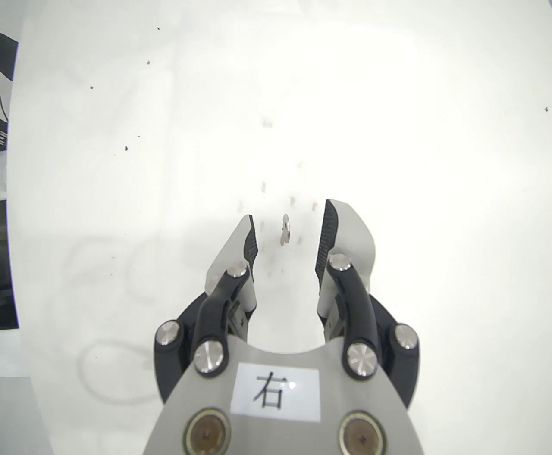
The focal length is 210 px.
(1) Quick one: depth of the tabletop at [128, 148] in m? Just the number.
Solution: 0.160
